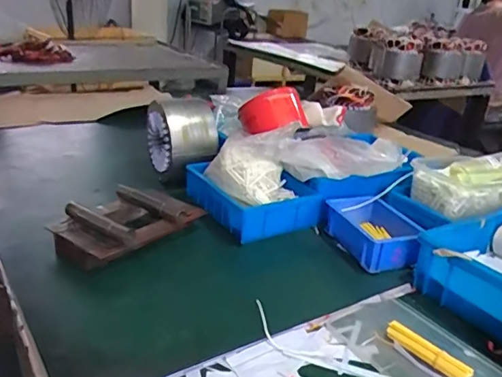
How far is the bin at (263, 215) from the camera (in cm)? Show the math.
Edges: (186, 193), (321, 213)
Actual size ≈ 22.6 cm
Size in the image = √((321 - 186)² + (213 - 193)²) = 136 px
Focal length ≈ 490 px
Depth = focal length · actual size / size in the image = 490 · 22.6 / 136 = 81.4 cm
